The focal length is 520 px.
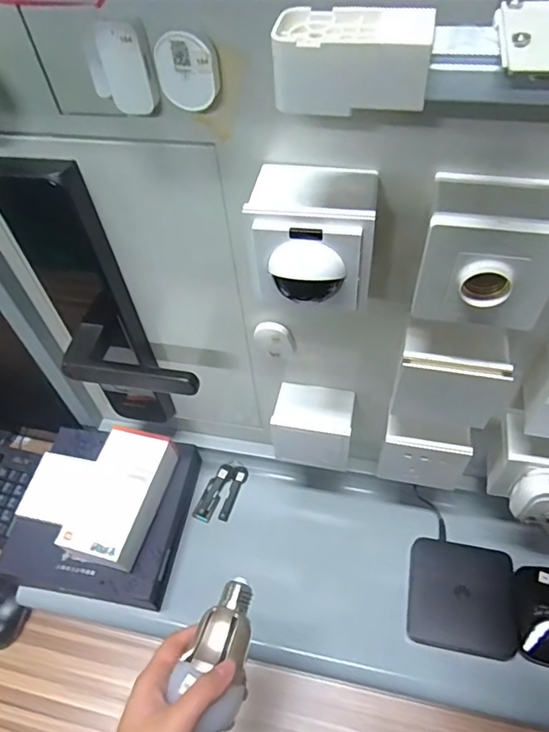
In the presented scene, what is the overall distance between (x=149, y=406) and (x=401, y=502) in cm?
35.5

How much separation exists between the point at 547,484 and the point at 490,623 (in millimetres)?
198

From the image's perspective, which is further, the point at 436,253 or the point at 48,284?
the point at 48,284

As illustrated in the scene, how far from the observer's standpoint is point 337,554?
77.6 centimetres

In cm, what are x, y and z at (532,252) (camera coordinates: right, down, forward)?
(16.0, -7.1, 32.3)

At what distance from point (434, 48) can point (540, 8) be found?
0.06m

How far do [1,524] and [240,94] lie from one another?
0.70 metres

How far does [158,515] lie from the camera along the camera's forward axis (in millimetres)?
655

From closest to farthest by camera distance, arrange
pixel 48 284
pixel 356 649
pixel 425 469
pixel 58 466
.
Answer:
pixel 48 284
pixel 425 469
pixel 58 466
pixel 356 649

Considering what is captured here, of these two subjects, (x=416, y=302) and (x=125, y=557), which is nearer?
(x=416, y=302)

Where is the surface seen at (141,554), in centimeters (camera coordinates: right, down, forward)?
(-16.0, 22.7, 62.4)

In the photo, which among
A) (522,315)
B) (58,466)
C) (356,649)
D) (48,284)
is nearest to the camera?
(522,315)

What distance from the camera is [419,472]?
574 millimetres

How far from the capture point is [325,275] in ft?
1.14

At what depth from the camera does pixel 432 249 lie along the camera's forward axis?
1.101 feet

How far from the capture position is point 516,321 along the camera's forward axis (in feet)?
1.20

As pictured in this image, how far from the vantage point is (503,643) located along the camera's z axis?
57.1cm

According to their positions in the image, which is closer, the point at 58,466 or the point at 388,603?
the point at 58,466

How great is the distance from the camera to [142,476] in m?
0.63

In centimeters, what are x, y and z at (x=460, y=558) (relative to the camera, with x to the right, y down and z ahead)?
(22.0, 22.8, 61.3)

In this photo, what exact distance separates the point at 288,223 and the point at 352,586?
0.61 m

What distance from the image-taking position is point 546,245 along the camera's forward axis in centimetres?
31.8

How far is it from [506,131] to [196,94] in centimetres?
19.3
